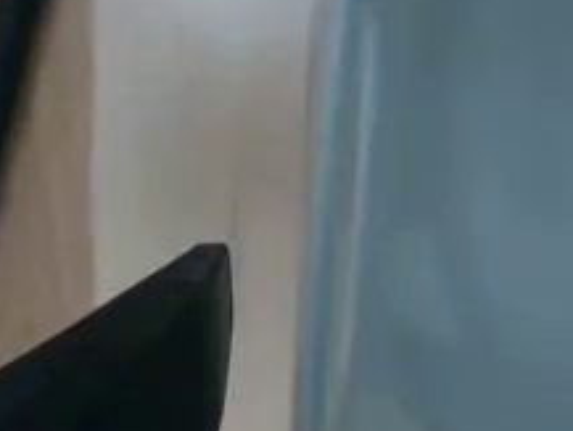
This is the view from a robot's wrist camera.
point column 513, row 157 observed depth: 17 centimeters.
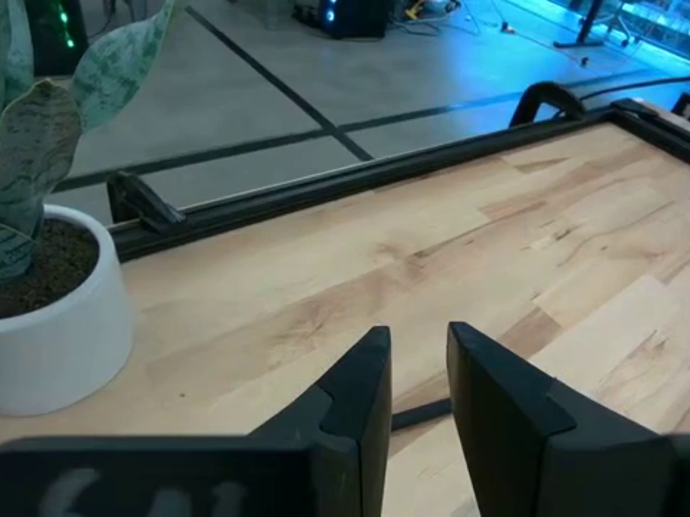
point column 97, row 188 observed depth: 171 centimeters.
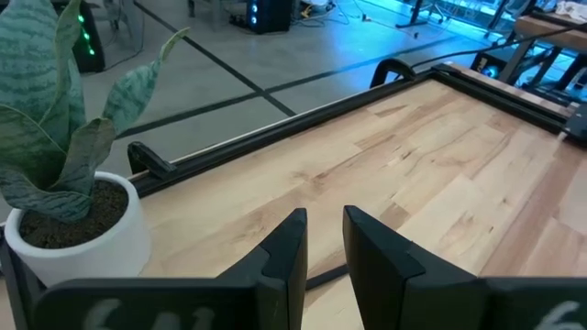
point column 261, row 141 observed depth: 47 centimeters.
